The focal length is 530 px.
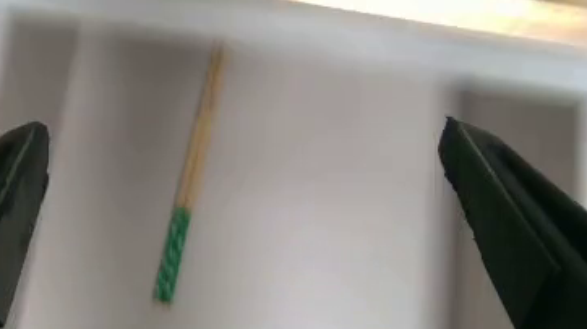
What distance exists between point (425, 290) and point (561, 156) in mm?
160

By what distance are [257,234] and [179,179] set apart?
0.250 ft

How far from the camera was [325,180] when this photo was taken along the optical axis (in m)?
0.442

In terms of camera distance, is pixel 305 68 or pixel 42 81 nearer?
pixel 42 81

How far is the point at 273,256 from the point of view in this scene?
42.6cm

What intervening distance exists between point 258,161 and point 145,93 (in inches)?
4.27

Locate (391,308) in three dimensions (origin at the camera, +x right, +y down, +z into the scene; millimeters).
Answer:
(74, 114, 437)

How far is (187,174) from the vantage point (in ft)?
1.359

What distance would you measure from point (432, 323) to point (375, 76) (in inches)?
8.04

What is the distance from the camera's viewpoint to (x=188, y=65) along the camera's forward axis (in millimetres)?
433

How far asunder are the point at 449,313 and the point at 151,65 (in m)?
0.307

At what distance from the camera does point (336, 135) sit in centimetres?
45.0

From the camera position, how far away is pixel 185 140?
1.382 ft

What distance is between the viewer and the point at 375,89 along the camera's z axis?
0.462 metres

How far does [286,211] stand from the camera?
1.422ft

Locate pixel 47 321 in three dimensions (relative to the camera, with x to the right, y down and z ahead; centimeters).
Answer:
(-18.6, 12.0, 37.9)

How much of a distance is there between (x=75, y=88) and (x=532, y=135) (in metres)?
0.330

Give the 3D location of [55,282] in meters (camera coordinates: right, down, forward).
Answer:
(-0.182, 0.092, 0.384)

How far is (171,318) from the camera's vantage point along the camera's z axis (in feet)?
1.309
